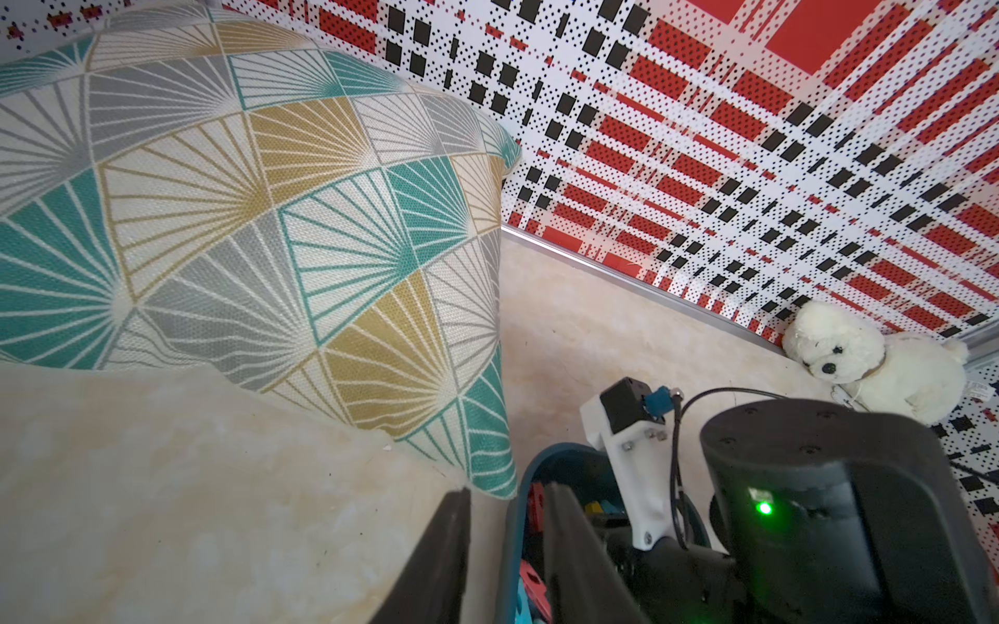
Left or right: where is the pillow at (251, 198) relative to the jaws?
left

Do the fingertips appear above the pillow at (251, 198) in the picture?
no

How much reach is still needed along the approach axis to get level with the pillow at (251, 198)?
0.131 m

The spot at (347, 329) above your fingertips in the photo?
yes

